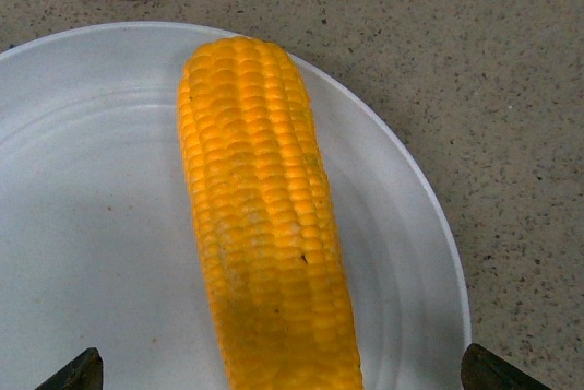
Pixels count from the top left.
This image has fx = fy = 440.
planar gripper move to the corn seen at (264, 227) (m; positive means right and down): -0.002, -0.012
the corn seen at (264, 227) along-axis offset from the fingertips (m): 0.044
